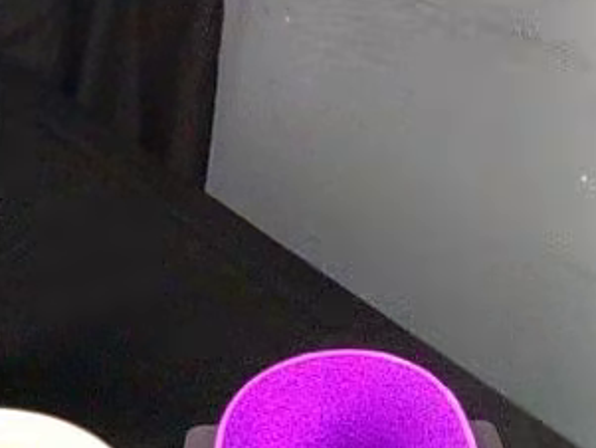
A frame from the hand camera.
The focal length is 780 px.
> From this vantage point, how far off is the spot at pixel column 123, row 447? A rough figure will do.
The spot at pixel column 123, row 447 sits about 42cm away.
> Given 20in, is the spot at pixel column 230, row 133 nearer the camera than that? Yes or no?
No
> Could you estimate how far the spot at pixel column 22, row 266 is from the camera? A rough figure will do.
53cm from the camera.
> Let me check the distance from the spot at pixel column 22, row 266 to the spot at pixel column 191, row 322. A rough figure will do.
Around 12cm.
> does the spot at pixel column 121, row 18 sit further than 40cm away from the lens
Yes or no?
Yes
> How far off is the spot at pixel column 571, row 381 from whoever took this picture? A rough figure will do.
Looks like 81cm.
